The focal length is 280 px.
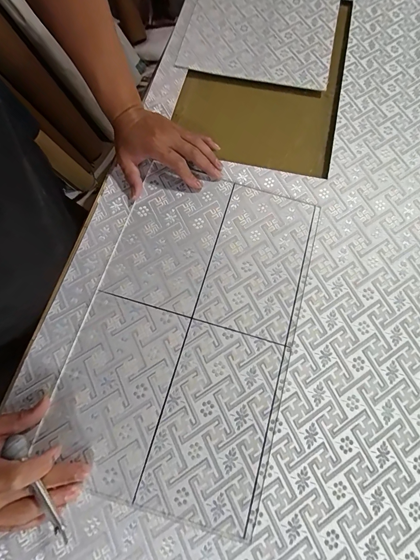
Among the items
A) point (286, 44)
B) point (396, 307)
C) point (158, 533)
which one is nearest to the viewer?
point (158, 533)

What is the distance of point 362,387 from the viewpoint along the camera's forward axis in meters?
0.351

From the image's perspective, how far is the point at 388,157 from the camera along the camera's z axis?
42.2 cm

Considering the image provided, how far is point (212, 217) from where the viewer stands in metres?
0.412

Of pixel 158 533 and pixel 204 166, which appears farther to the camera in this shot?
pixel 204 166

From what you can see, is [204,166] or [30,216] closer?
[30,216]

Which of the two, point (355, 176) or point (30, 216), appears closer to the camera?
point (30, 216)

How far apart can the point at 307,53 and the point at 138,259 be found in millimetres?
474

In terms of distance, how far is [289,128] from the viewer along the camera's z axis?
478 mm

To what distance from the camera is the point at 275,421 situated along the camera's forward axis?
1.145 feet

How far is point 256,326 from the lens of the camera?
1.222 ft

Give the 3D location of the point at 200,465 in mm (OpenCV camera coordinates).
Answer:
(-10, 210, 343)

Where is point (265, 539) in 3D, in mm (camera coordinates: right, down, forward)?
(60, 278, 325)

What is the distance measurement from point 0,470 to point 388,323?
1.492ft

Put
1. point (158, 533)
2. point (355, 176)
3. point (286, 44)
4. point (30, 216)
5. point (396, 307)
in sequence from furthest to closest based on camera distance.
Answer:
point (286, 44)
point (355, 176)
point (396, 307)
point (158, 533)
point (30, 216)

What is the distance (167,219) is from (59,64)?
1.168m

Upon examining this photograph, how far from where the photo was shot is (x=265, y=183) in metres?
0.423

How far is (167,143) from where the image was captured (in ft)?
1.292

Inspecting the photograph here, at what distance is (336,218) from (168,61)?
411 mm

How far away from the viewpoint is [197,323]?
377 mm

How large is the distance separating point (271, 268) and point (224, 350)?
0.417 ft

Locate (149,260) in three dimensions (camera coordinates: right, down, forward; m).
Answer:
(-0.084, -0.029, 0.402)

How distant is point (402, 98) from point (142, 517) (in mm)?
703
